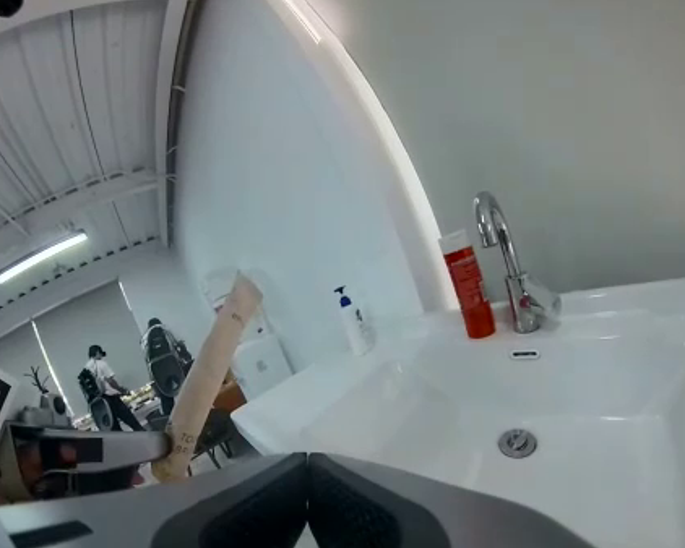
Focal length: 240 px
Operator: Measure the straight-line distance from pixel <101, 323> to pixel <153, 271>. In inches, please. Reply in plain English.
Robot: Going straight from pixel <101, 323> to pixel <153, 271> covers 44.4 inches.
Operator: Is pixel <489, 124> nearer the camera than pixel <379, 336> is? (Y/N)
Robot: Y
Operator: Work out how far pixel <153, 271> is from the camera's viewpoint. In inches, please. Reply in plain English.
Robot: Along the camera's viewing axis, pixel <153, 271> is 124.5 inches out.
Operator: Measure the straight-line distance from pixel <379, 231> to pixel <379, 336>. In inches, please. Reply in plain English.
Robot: The distance separating pixel <379, 231> and pixel <379, 336> is roughly 12.2 inches.
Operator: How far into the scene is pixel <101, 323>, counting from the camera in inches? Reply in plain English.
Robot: Pixel <101, 323> is at a depth of 101.7 inches.
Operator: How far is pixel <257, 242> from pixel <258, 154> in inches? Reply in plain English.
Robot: Pixel <258, 154> lies at a distance from pixel <257, 242> of about 16.8 inches.
